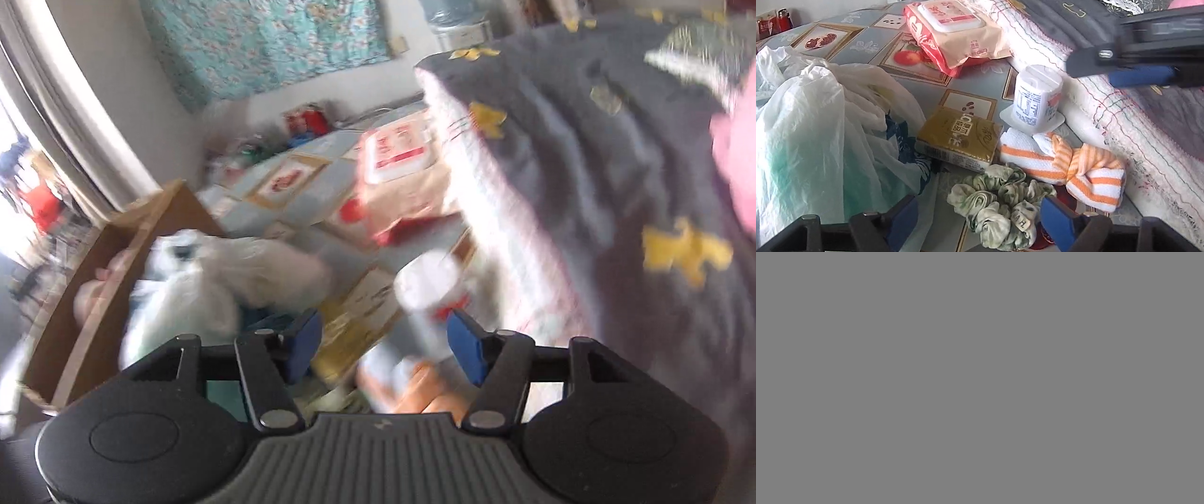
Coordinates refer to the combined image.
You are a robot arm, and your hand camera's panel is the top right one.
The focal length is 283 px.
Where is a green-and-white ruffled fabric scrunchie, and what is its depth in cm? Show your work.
Pixel: (1002, 209)
Endpoints: (956, 184), (1036, 224)
Size in pixels = sqrt((1036 - 956)**2 + (224 - 184)**2) = 89 px
True size ~ 7.3 cm
Depth = focal length * true size / size in pixels = 283 * 7.3 / 89 = 23.2 cm
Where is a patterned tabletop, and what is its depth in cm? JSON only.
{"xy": [973, 98], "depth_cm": 35.7}
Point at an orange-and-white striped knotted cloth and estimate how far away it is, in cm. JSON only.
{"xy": [1067, 166], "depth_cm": 25.1}
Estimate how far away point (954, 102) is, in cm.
35.0
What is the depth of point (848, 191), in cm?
17.4
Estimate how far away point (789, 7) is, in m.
1.36
